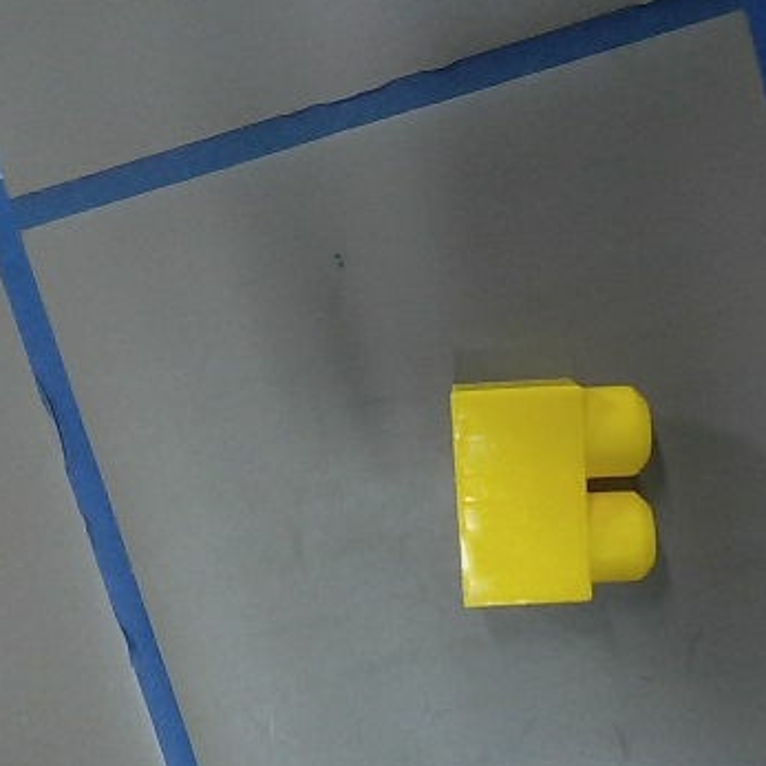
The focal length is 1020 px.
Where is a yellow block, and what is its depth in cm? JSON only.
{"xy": [544, 537], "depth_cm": 29.5}
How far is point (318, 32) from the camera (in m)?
0.306
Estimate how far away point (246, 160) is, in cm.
31.2
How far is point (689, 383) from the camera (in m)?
0.317
